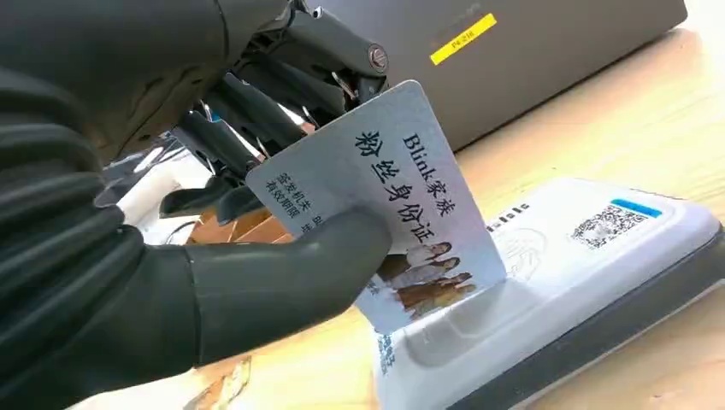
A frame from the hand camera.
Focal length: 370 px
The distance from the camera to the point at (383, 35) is 41cm.
